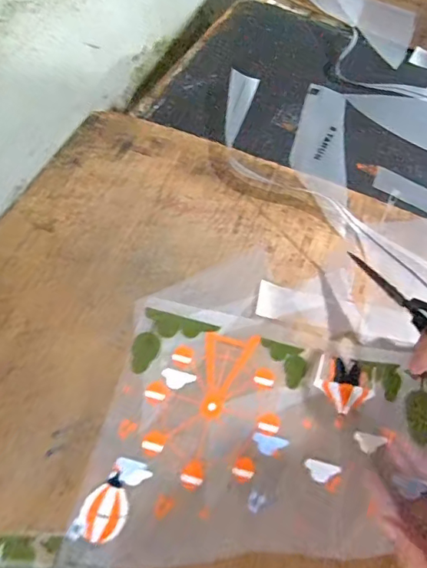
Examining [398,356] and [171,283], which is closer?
[398,356]

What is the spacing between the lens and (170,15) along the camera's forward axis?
115.0 centimetres

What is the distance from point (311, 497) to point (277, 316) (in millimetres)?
174

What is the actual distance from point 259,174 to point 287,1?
38.8 cm

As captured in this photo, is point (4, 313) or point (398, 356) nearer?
point (398, 356)

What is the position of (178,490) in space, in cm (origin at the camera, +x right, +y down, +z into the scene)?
(-2.7, 18.4, 53.8)

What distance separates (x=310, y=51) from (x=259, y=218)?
326mm

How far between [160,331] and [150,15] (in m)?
0.862

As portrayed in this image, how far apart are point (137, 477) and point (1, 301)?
251 mm

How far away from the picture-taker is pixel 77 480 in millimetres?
549

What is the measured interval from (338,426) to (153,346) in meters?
0.216

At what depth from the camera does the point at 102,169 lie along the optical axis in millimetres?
668

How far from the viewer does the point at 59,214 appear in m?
0.647

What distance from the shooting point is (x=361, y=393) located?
20.82 inches

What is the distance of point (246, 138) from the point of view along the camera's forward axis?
26.22 inches

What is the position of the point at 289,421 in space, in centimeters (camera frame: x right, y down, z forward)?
(8.5, 13.4, 54.8)

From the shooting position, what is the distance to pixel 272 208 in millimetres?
626

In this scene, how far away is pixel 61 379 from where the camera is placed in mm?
585

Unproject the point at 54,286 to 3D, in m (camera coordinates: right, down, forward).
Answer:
(-0.187, -0.010, 0.617)

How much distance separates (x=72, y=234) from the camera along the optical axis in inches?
25.06
